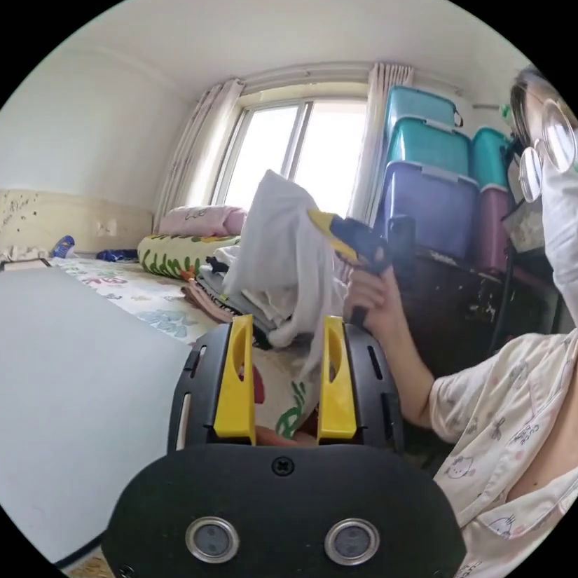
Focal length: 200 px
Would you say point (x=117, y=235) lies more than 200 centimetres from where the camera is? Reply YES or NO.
YES.
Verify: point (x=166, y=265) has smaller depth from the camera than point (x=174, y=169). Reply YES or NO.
YES.
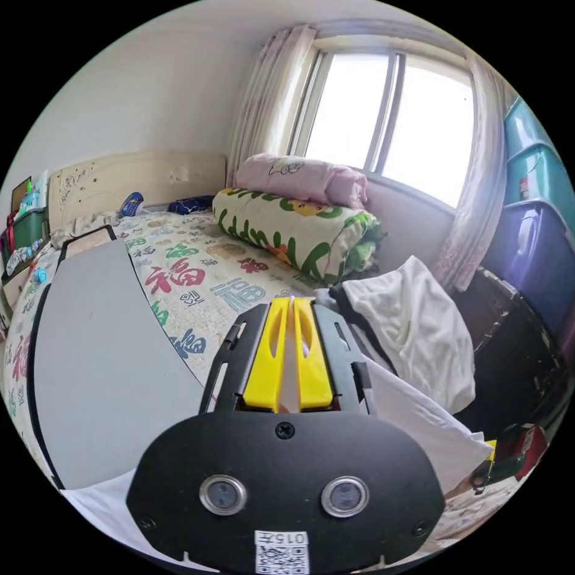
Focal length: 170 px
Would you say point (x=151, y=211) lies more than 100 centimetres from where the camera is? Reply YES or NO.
YES.
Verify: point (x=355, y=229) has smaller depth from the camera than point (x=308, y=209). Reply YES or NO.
YES.
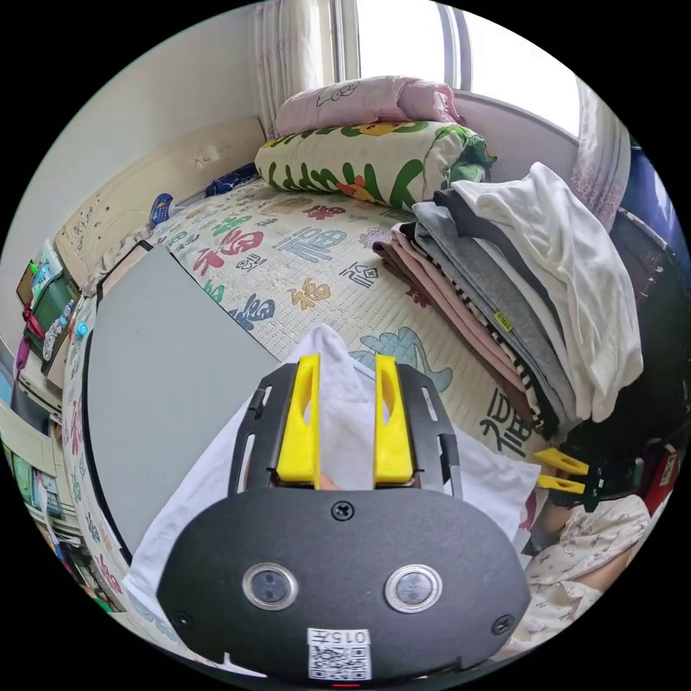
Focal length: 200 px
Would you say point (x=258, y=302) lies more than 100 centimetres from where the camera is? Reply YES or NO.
NO.
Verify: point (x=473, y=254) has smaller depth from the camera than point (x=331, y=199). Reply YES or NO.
YES.
